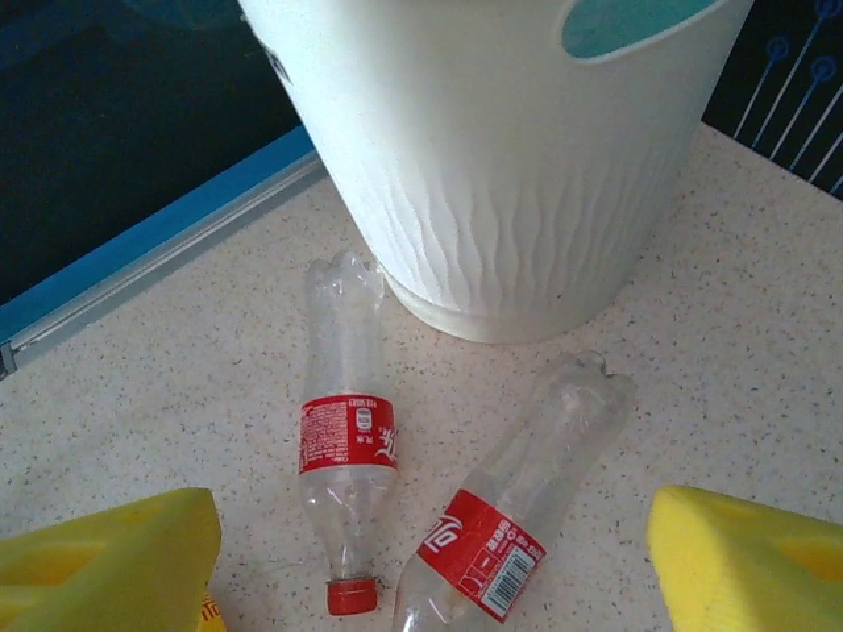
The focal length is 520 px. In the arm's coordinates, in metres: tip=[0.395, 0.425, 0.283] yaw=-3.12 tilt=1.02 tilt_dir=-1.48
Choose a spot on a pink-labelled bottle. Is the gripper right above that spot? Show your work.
Pink-labelled bottle: at (469, 569)
Where the gripper would land: (482, 596)
Gap right in the picture ~ -0.006 m
Gap up in the picture ~ 0.013 m
Picture right, in the arm's axes = (cos(yaw), sin(yaw)) = (cos(-3.12), sin(-3.12)) = (-1.000, -0.022)
Picture up, in the arm's axes = (-sin(yaw), cos(yaw)) = (0.022, -1.000)
Move = gap right * picture right + gap up * picture up = -0.006 * (-1.000, -0.022) + 0.013 * (0.022, -1.000) = (0.006, -0.013) m
New position = tip + move = (0.395, 0.425) + (0.006, -0.013) = (0.401, 0.412) m
Length of the move = sqrt(0.006**2 + (-0.013)**2) = 0.014 m
Lined up (within 0.02 m)? 0.014 < 0.02, so yes
